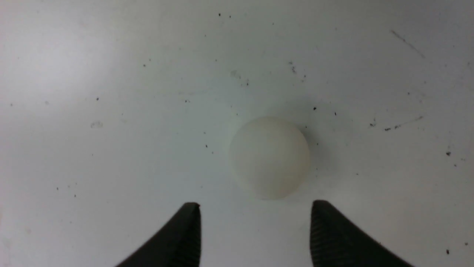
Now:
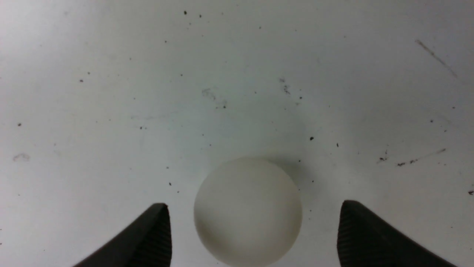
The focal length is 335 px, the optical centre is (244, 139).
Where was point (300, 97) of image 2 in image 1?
[305, 75]
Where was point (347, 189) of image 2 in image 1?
[345, 150]
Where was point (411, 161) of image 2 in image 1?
[395, 127]
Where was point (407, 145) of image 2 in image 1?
[391, 113]
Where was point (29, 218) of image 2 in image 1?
[98, 172]
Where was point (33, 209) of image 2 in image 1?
[102, 164]
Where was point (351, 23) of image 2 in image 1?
[340, 21]
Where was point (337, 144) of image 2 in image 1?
[335, 113]
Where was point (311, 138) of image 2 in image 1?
[314, 108]
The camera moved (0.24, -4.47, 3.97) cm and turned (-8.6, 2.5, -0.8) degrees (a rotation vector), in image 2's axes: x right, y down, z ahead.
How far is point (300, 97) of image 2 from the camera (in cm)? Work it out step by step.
In image 1: (305, 75)
Lens distortion: small
Without the rotation = (305, 75) rotated by (8.6, -2.5, 0.8) degrees = (293, 22)
Disparity in y = 22 − 97 = -75 px
Pixels from centre = 22 − 139 = -117 px
Depth = (focal length × move down − pixels from centre × move ahead) / disparity = (335 × (-4.47) − (-117) × 3.97) / (-75) = (-1497.45 − (-464.49)) / (-75) = -1032.96 / (-75) = 13.8 cm
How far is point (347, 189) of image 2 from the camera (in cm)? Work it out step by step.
In image 1: (345, 150)
Lens distortion: small
Without the rotation = (345, 150) rotated by (8.6, -2.5, 0.8) degrees = (330, 101)
Disparity in y = 101 − 189 = -88 px
Pixels from centre = 101 − 139 = -38 px
Depth = (focal length × move down − pixels from centre × move ahead) / disparity = (335 × (-4.47) − (-38) × 3.97) / (-88) = (-1497.45 − (-150.86)) / (-88) = -1346.59 / (-88) = 15.3 cm
